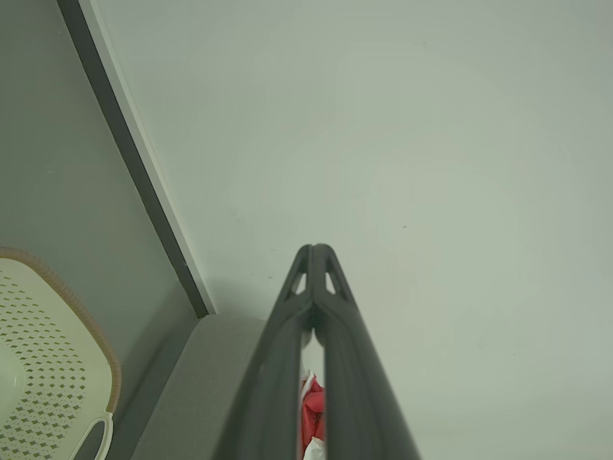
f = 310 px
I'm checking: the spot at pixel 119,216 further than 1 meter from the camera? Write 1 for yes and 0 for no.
0
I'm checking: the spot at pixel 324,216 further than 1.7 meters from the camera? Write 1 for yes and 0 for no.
0
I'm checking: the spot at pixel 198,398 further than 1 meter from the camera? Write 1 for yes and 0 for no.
0
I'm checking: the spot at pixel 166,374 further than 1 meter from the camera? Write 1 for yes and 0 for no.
0
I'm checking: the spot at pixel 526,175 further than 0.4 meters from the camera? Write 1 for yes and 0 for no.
1
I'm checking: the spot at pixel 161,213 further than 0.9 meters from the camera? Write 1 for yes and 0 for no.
0
